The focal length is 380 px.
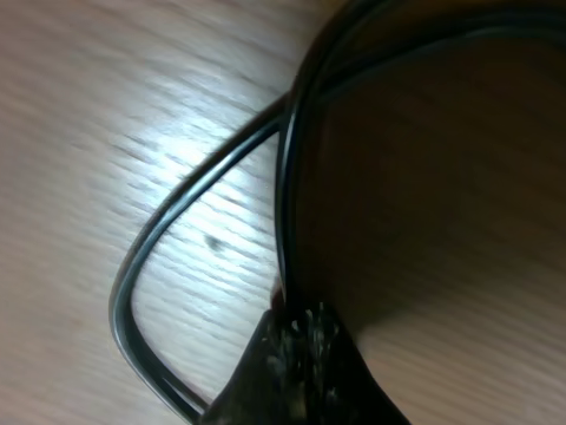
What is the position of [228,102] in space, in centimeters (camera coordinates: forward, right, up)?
(7.3, -1.0, 2.1)

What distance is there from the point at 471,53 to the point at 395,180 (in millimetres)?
26

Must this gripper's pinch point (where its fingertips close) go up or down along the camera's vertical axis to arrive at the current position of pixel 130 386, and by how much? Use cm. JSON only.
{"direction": "down", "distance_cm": 2.2}

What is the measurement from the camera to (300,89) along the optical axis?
0.224 ft

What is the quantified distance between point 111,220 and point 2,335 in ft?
0.217

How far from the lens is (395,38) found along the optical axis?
0.064 m

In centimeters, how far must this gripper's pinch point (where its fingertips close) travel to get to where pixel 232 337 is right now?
1.9

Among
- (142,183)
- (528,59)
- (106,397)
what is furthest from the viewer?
(106,397)

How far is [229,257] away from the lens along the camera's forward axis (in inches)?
3.65

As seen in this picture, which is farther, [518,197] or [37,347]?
[37,347]

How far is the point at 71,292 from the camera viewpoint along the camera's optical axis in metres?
0.106

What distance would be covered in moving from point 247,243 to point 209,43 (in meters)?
0.044

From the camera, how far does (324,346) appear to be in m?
0.082

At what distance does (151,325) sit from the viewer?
0.108m

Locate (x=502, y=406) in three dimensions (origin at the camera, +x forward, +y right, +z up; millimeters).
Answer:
(105, 61, -54)

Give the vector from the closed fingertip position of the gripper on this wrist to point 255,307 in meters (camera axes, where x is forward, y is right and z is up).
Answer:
(0.004, -0.009, 0.010)

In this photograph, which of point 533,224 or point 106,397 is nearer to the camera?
point 533,224

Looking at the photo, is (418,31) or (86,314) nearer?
(418,31)

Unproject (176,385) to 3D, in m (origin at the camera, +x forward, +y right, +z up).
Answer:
(0.119, -0.033, -0.054)

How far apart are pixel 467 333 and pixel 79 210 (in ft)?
0.324

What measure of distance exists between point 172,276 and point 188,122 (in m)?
0.041

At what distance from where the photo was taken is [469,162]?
73 millimetres

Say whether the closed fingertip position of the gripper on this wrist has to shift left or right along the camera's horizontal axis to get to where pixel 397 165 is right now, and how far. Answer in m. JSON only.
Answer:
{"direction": "right", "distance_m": 0.021}

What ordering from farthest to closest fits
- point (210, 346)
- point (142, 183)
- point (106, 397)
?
point (106, 397) → point (210, 346) → point (142, 183)

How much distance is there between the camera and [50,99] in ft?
0.258

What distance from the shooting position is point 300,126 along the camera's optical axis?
7.1 cm
